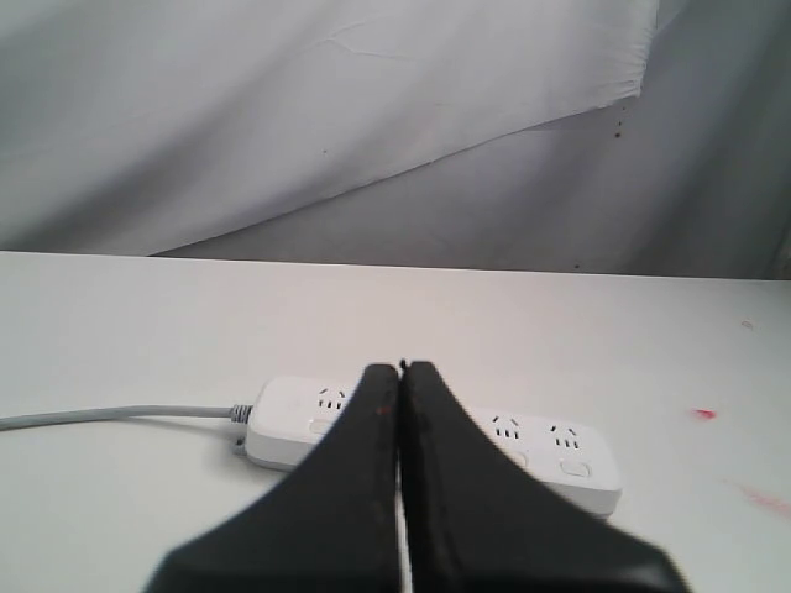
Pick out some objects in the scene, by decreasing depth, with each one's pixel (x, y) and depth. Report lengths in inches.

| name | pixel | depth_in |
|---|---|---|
| white cloth sheet | [141, 126] | 26.6 |
| white power strip | [289, 415] | 15.7 |

